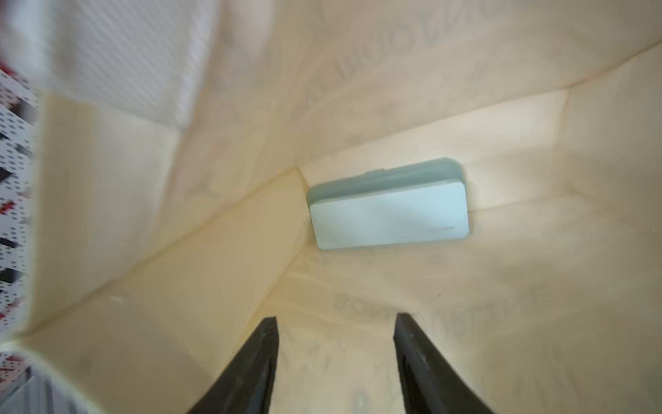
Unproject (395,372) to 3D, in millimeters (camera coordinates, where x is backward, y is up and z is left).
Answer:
(-173, -117, -47)

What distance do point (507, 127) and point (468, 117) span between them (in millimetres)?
40

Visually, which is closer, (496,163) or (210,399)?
(210,399)

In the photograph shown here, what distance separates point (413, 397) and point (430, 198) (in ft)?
0.672

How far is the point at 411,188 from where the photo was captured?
25.7 cm

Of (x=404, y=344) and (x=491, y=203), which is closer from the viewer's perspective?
(x=404, y=344)

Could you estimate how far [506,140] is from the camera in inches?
9.82

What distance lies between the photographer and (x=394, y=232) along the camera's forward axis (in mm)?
274

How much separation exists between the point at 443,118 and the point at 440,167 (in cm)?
5.0

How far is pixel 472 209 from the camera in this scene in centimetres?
27.8

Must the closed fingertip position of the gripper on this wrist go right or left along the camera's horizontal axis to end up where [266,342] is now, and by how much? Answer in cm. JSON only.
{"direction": "left", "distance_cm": 2.4}

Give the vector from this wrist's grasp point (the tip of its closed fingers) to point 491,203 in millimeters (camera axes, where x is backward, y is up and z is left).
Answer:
(-174, 51, -184)

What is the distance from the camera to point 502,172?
0.848ft

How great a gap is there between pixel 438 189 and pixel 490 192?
0.233 feet

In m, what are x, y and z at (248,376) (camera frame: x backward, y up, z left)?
(-0.067, -0.046, 0.024)

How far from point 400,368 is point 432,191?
7.74 inches

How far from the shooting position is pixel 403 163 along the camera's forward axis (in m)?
0.285

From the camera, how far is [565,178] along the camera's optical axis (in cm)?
23.6

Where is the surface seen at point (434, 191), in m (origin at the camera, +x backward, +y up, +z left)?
(-0.250, 0.013, -0.110)

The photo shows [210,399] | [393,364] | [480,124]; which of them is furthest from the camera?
[480,124]

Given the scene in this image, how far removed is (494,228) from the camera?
0.822 ft

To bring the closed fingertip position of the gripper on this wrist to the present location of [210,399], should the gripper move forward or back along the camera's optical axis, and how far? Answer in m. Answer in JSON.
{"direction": "back", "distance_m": 0.036}

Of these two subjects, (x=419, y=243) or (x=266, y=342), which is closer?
(x=266, y=342)

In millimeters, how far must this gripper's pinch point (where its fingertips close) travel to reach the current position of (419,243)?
205

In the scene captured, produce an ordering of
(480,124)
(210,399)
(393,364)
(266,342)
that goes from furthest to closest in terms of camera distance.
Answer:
(480,124)
(393,364)
(266,342)
(210,399)

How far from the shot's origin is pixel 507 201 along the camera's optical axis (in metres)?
0.263

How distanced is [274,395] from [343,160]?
22.8 cm
